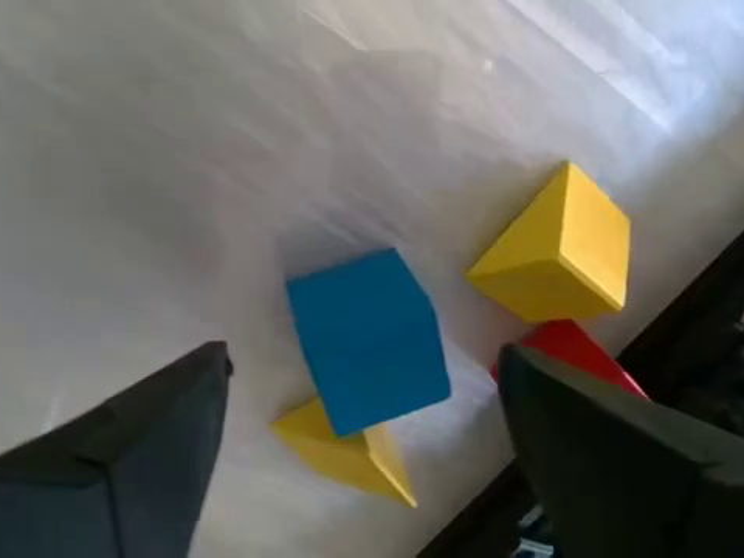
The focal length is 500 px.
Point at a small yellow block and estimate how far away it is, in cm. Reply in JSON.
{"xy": [347, 450], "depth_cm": 13.9}
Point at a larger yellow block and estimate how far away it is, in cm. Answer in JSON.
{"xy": [557, 247], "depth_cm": 11.4}
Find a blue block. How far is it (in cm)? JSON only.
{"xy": [368, 337], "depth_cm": 11.6}
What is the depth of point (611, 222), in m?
0.13
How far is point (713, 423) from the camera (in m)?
0.14
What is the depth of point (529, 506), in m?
0.17
